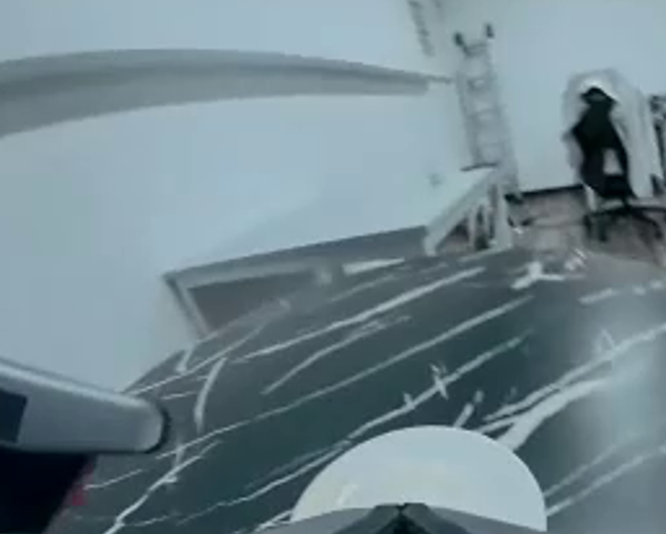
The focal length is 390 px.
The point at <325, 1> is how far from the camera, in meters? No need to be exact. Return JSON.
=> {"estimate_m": 2.1}
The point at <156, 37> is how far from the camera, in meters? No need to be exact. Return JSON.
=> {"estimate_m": 1.3}
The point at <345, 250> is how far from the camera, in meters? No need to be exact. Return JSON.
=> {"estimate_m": 0.9}
